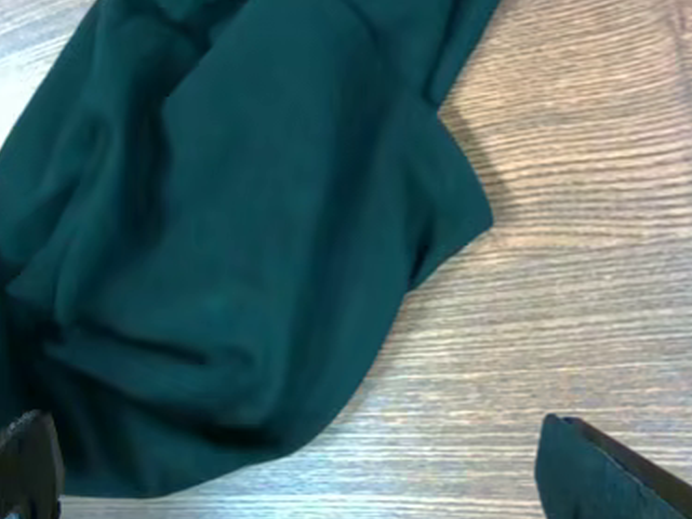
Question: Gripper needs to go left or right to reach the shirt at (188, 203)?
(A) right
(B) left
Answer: (B) left

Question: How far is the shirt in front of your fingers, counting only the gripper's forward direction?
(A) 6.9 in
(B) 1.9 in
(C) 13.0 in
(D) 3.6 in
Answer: (A) 6.9 in

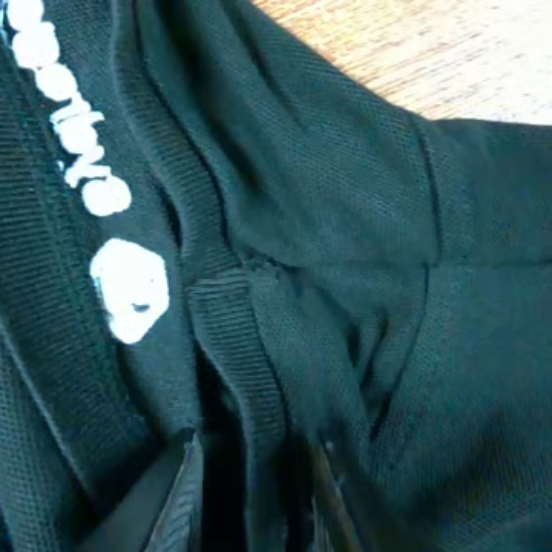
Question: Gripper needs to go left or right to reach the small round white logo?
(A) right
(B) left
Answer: (B) left

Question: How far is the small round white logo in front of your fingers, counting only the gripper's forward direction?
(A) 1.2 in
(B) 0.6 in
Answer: (B) 0.6 in

